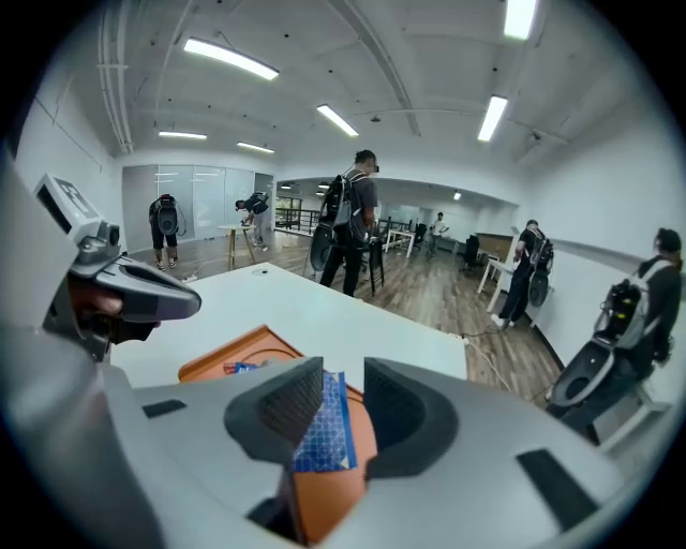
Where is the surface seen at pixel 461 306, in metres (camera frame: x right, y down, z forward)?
(1.811, 0.441, 2.190)

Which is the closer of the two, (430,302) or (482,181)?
(430,302)

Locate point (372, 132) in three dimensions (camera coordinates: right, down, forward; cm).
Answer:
(73.3, -390.1, 344.9)

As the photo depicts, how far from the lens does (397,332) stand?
14.98 inches

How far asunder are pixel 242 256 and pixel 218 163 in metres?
3.67

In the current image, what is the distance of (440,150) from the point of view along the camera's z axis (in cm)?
295.7

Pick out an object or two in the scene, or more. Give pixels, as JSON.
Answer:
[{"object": "blue packet", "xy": [326, 433]}]

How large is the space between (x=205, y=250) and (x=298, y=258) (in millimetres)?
2350

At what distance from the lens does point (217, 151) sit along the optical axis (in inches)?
134.34

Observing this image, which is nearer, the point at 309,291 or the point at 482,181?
the point at 309,291

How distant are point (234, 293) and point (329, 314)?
1.001 feet

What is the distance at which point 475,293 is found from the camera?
2.73 meters

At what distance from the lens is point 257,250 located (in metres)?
3.49

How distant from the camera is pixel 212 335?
0.28m

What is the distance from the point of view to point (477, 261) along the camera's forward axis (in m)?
3.73

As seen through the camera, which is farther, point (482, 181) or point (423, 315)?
point (482, 181)

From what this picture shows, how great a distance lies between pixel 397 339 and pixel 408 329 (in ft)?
0.19

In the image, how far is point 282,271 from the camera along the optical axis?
63.2cm
